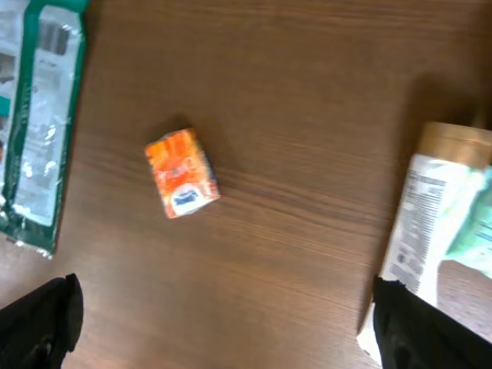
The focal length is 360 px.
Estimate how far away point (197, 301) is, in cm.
38.2
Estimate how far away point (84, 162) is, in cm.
40.1
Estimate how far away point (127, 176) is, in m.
0.386
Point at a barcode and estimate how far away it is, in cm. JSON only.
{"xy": [53, 35], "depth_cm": 37.1}
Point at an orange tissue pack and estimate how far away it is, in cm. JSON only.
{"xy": [186, 186], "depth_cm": 33.9}
